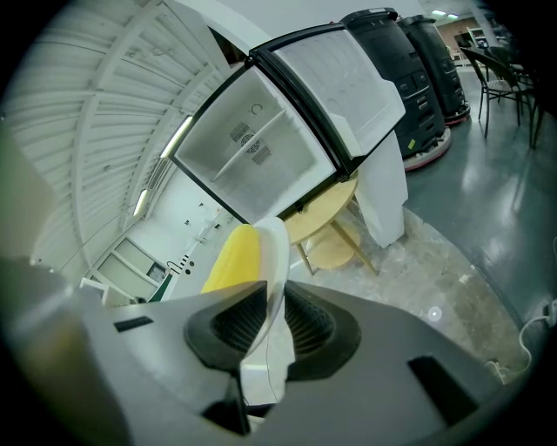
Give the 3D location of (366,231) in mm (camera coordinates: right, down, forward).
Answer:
(747, 93, 979)

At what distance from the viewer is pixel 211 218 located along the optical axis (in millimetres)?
4203

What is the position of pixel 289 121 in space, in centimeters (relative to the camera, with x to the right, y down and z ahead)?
(4.3, -37.2, 42.7)

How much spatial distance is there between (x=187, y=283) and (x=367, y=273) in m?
2.625

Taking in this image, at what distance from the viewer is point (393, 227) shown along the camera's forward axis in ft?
2.240

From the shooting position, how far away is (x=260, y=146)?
0.550 m

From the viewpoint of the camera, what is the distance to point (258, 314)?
0.095m

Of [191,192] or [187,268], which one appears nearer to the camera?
[187,268]

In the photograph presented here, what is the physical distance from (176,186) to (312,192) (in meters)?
4.612

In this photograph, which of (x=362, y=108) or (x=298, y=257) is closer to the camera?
(x=362, y=108)

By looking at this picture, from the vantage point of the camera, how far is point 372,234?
2.874 ft

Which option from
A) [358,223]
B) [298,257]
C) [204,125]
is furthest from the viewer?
[298,257]

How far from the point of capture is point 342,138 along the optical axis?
1.056 ft

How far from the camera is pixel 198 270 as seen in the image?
229.2 centimetres

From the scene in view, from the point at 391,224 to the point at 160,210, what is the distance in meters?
5.876

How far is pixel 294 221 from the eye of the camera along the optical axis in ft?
1.593

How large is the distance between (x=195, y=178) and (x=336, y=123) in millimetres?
476

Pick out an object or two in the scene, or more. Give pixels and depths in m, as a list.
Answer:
- corn (231, 258): 0.131 m
